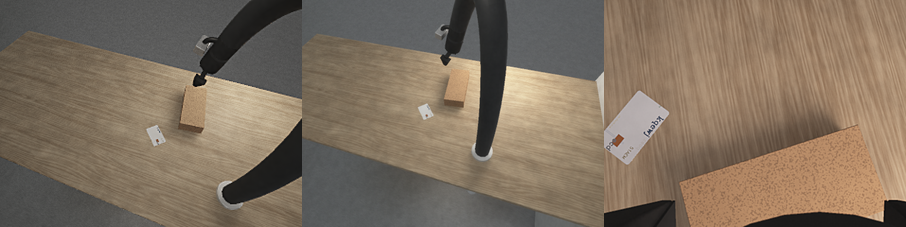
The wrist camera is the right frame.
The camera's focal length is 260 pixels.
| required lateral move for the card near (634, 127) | Left. |
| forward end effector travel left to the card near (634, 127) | 241mm. |
